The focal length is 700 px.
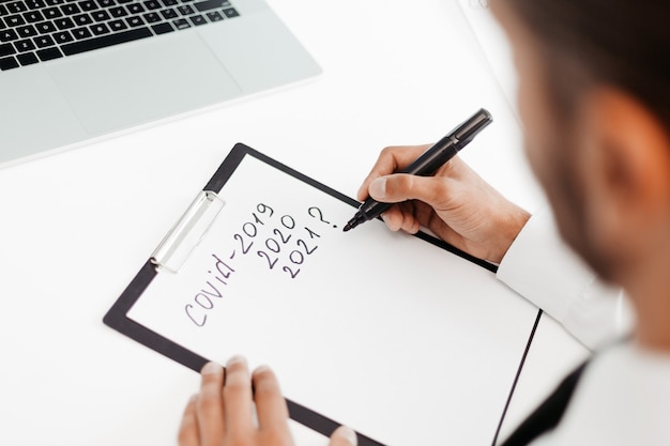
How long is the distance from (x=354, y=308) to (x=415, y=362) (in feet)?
0.23

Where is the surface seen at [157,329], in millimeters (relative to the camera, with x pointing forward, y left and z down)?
(578, 146, 88)

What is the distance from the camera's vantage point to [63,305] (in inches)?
22.8

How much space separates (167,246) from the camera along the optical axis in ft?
2.03

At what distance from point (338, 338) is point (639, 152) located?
36 cm

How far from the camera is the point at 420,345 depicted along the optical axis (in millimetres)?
627

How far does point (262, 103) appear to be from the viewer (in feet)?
2.52

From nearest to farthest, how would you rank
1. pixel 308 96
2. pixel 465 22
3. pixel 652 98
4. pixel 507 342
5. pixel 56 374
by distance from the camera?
pixel 652 98, pixel 56 374, pixel 507 342, pixel 308 96, pixel 465 22

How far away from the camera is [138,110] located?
0.71 meters

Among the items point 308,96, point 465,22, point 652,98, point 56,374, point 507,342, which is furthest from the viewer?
point 465,22

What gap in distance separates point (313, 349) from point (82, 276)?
21 cm

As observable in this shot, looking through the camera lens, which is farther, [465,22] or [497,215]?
[465,22]

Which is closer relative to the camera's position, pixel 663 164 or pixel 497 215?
pixel 663 164

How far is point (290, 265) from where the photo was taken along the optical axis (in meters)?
0.64

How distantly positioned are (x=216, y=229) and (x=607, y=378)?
1.20 feet

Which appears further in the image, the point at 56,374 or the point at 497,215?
the point at 497,215

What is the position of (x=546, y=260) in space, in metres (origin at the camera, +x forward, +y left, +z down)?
(0.70, -0.21, 0.04)

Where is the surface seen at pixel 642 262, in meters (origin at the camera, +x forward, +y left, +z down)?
(0.36, -0.16, 0.02)

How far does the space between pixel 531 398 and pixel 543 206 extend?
21 centimetres

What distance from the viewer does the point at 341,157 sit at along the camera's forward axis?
75 cm

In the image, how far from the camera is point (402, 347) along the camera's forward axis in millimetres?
622

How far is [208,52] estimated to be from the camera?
78 cm

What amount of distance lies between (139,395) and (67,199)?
0.20 metres
